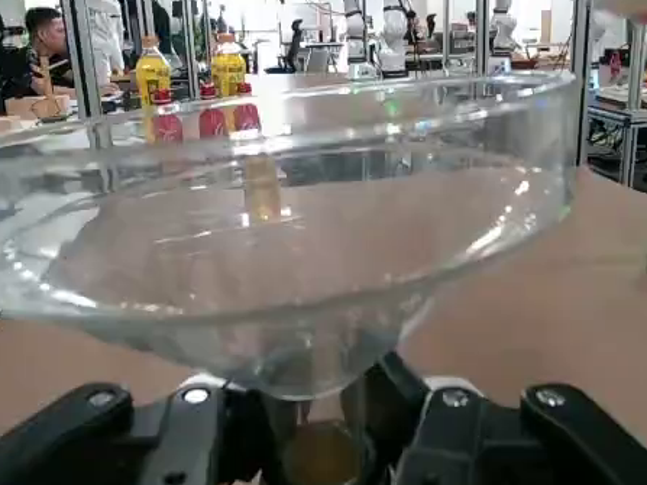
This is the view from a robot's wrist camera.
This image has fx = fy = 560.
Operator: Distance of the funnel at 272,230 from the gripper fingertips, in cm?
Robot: Around 7.4 cm to the funnel at 272,230.
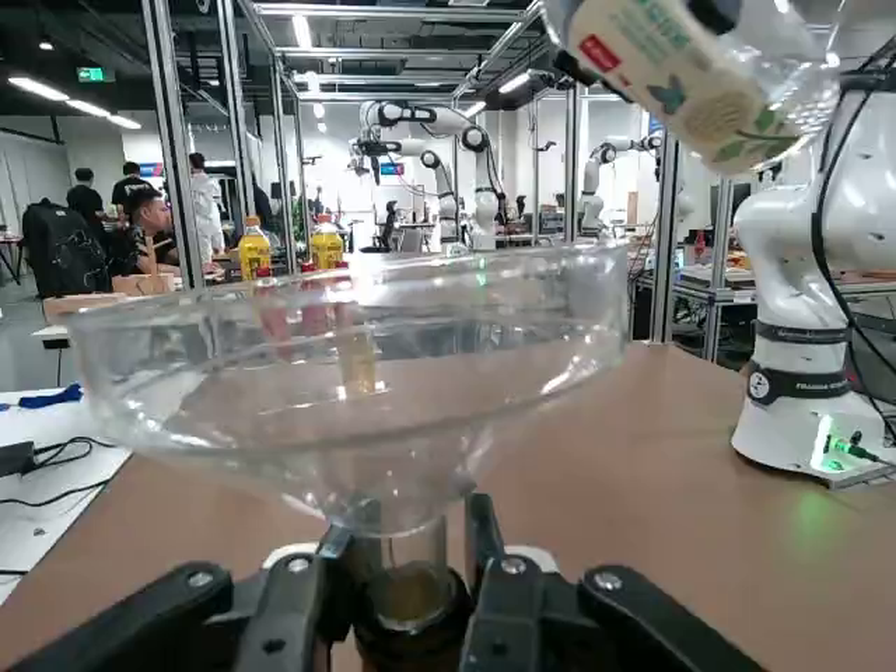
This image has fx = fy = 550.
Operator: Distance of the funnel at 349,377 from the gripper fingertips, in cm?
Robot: Around 6.2 cm to the funnel at 349,377.
